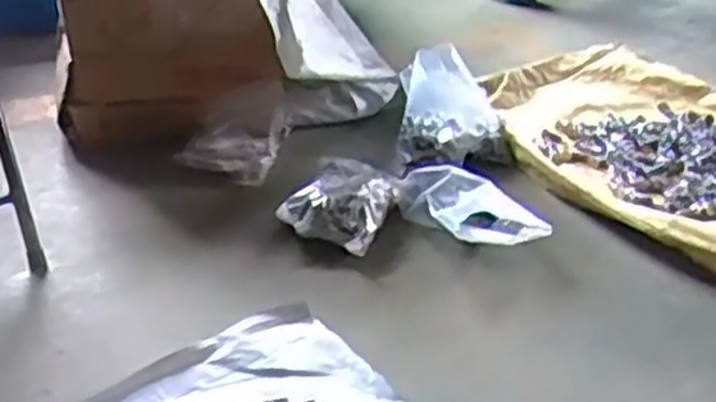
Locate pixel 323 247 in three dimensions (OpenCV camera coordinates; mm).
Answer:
(-49, 67, 1262)

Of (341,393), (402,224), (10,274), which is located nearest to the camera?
(341,393)

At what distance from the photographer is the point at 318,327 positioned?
3.573 feet

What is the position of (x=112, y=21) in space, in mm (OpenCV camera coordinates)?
(-386, -282, 1382)

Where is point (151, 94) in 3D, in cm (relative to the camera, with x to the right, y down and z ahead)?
(-33.4, -17.3, 142.4)

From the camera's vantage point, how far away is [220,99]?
144.5cm

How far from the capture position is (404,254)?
4.121 ft

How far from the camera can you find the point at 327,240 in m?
1.245

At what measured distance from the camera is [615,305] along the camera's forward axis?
3.773 feet

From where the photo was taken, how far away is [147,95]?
4.669 feet

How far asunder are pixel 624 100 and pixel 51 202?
99.5 centimetres

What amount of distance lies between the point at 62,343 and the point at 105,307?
0.084m

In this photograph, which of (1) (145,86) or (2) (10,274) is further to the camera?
(1) (145,86)

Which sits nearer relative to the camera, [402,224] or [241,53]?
[402,224]

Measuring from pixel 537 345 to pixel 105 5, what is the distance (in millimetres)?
827

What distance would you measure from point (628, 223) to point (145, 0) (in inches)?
32.04

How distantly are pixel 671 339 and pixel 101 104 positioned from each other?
0.918 m

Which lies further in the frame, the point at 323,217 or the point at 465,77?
the point at 465,77

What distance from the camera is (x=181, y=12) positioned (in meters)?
1.407

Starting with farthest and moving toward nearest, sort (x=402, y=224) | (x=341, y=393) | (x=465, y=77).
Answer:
(x=465, y=77), (x=402, y=224), (x=341, y=393)

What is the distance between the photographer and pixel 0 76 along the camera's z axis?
5.462 ft

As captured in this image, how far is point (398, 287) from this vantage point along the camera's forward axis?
120.4 cm

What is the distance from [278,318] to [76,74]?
1.876 ft
